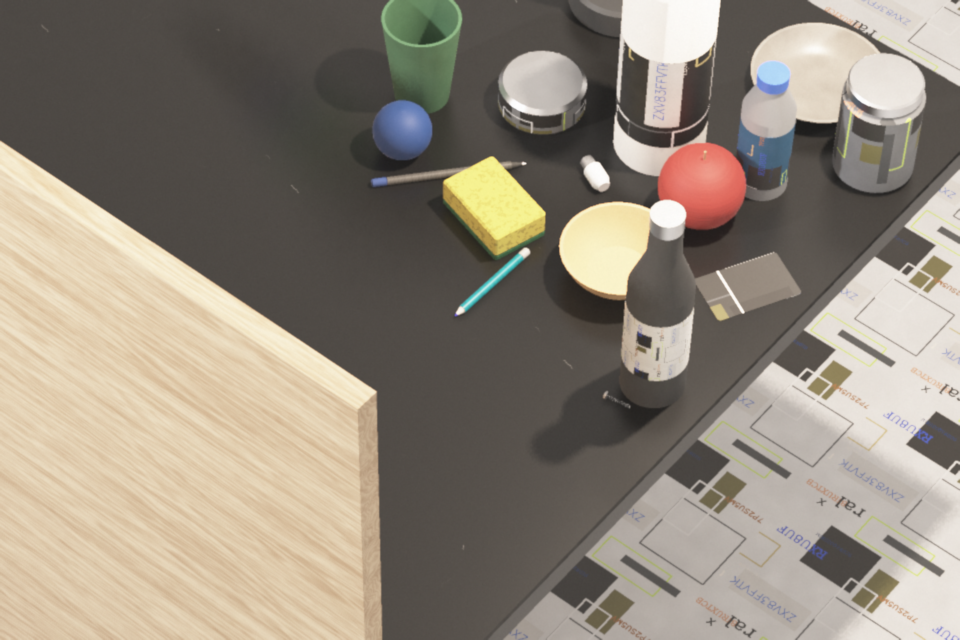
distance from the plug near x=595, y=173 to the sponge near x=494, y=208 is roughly 0.11 m
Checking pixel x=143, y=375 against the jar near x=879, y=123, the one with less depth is pixel x=143, y=375.
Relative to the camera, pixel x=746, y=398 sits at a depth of 3.80 m.
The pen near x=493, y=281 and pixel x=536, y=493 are 0.24 m apart.
